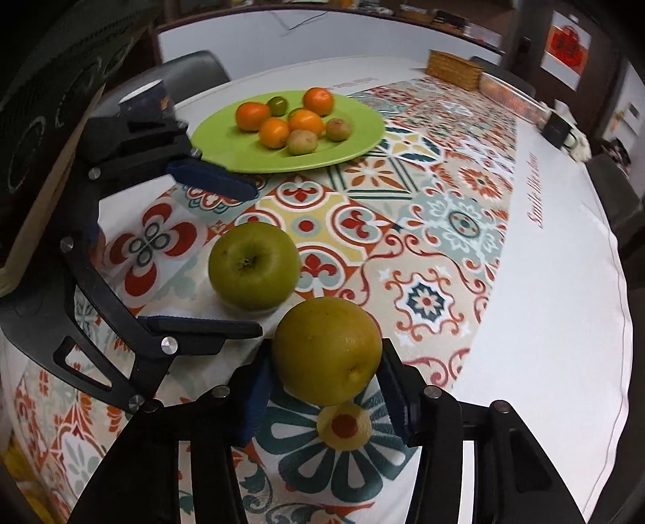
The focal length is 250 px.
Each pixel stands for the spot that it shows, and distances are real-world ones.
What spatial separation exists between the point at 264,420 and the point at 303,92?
385 millimetres

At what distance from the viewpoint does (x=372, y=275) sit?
160 millimetres

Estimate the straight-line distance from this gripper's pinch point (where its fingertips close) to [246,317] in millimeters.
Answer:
52

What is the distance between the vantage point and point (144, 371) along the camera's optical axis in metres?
0.071

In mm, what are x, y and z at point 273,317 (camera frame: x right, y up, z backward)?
(-31, -23, -142)

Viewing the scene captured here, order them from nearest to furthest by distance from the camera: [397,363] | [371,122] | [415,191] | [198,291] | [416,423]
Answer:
1. [416,423]
2. [397,363]
3. [198,291]
4. [415,191]
5. [371,122]

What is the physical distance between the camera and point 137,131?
0.089 m

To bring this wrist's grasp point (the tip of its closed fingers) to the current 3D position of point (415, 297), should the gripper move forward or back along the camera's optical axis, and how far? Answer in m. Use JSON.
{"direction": "forward", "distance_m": 0.023}

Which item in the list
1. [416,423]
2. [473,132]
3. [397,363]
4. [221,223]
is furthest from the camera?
[473,132]

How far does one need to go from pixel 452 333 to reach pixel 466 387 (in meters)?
0.036

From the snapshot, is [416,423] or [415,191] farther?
[415,191]

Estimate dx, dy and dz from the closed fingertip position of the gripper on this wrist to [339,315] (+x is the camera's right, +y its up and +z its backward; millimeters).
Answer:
(4, 22, 38)

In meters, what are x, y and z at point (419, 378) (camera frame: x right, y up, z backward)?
(0.034, -0.037, -0.082)

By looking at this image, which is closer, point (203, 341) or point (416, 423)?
point (416, 423)

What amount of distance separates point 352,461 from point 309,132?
0.250 meters

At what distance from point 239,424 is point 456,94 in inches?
28.60

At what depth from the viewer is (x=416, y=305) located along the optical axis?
15.0cm

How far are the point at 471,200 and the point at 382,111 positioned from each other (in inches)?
7.98

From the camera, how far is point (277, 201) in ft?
0.627

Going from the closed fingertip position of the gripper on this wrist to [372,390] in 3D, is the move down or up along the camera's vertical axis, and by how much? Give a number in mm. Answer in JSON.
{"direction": "down", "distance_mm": 25}

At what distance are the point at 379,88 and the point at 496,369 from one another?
496 millimetres

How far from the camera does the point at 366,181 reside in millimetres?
208

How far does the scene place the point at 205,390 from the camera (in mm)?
118

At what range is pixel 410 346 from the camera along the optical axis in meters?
0.137

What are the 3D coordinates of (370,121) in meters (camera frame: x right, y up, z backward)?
(0.050, 0.180, -0.242)

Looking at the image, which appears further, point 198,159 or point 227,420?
point 198,159

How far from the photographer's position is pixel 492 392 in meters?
0.120
